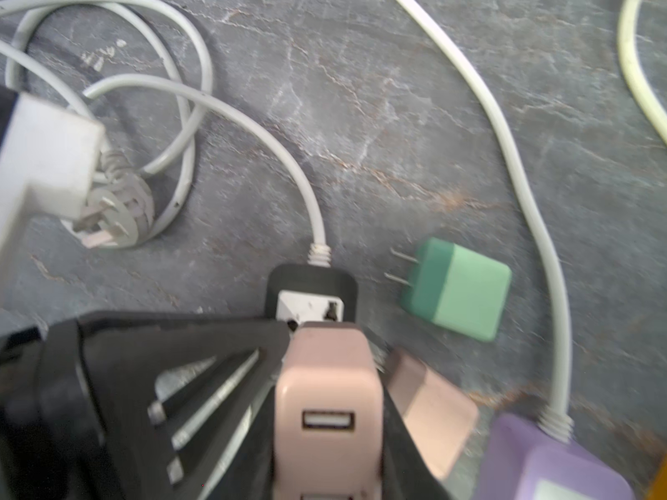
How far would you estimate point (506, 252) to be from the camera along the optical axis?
0.582 feet

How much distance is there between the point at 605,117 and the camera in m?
0.182

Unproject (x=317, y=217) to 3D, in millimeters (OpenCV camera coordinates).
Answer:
(-10, -19, 173)

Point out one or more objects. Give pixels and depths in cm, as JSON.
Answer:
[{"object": "loose pale plug", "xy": [431, 406], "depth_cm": 14.7}, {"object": "pink plug", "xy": [327, 390], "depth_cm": 6.7}]

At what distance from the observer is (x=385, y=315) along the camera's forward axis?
0.177 m

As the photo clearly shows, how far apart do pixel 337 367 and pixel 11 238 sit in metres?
0.093

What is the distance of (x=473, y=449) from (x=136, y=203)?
0.777 feet

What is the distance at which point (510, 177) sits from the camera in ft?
0.592

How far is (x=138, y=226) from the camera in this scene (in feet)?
0.519

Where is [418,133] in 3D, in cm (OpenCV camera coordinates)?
(5.6, -7.2, 18.5)

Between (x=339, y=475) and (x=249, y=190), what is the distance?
0.158 meters

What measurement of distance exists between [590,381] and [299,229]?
19.2 centimetres

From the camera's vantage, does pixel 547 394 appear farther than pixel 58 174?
Yes

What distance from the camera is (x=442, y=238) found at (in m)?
0.179

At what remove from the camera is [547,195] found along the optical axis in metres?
0.179

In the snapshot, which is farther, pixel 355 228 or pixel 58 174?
pixel 355 228

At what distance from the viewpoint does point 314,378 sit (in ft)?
0.221

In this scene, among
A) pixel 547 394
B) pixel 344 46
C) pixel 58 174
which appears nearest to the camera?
pixel 58 174
